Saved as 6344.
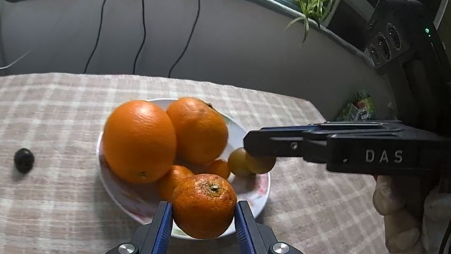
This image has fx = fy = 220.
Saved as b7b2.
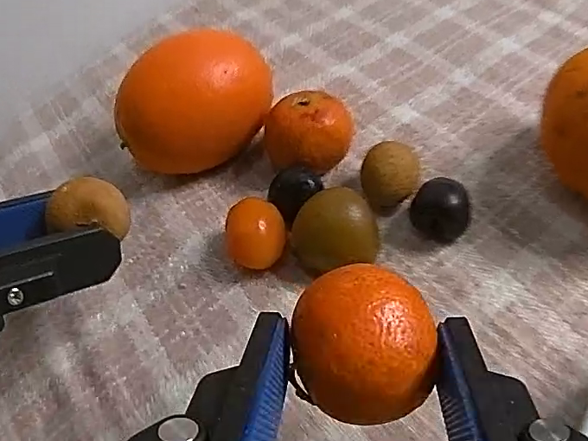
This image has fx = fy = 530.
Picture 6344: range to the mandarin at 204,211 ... 11 centimeters
